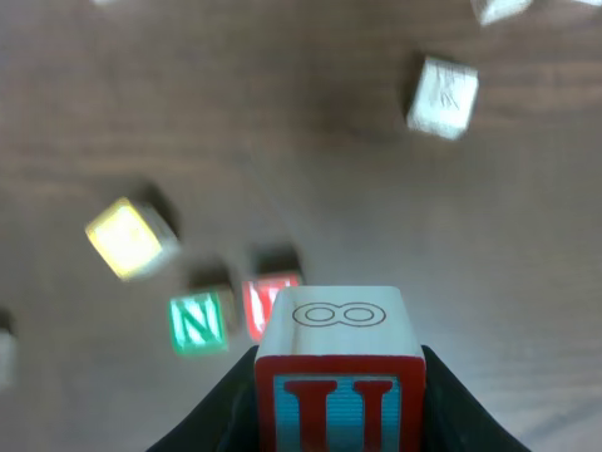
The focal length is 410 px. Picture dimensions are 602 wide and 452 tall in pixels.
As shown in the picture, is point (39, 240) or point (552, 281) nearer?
point (552, 281)

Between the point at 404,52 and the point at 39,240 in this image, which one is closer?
the point at 404,52

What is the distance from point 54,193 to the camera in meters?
0.270

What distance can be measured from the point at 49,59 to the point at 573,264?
355 millimetres

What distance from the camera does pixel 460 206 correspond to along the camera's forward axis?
244 millimetres

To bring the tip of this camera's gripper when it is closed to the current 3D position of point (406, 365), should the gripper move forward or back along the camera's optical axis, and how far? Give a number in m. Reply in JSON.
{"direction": "back", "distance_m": 0.025}

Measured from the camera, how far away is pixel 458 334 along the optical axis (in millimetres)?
242

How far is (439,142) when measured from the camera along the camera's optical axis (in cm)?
24.6

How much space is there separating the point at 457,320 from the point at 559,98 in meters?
0.152

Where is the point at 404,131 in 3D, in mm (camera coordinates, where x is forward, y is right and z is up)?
(248, 64, 59)

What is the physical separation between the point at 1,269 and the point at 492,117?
1.063 feet

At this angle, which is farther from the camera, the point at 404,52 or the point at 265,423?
the point at 404,52

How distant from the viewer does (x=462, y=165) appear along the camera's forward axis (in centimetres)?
24.4

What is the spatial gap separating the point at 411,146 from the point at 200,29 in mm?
153

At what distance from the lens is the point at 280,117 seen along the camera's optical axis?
257 millimetres

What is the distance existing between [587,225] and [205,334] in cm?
23.6

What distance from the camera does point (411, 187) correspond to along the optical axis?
24.7cm

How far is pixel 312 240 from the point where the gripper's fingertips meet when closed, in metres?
0.160

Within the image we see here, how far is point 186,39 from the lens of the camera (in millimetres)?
264

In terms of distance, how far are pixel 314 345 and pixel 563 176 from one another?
0.770ft

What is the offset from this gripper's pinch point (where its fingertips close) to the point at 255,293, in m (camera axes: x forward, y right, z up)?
(0.130, -0.031, -0.003)

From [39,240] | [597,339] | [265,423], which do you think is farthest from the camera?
[39,240]

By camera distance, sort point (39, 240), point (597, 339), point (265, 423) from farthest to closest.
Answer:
1. point (39, 240)
2. point (597, 339)
3. point (265, 423)

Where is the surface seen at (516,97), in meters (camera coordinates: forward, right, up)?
(0.242, 0.134, 0.080)

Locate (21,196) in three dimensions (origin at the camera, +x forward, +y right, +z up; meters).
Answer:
(0.273, -0.177, 0.019)

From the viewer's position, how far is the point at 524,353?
237 mm

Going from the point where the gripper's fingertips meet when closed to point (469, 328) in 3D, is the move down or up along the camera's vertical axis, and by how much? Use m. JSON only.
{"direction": "down", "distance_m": 0.029}
